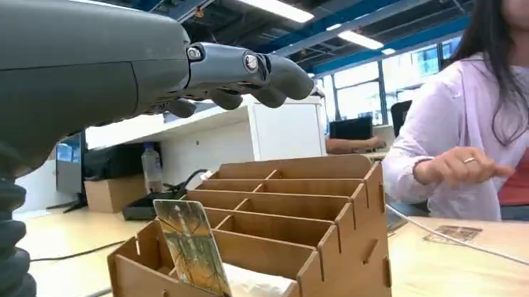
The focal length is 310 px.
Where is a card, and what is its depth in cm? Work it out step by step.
Pixel: (194, 248)
Edges: (175, 199), (206, 291)
Apparent span = √((206 − 175)² + (291 − 199)²) = 97 px
Physical span ≈ 5.9 cm
Depth = focal length × physical span / apparent span = 310 × 5.9 / 97 = 18.9 cm
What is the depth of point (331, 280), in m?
0.179
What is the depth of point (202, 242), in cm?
16.9
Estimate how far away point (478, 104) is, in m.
0.600
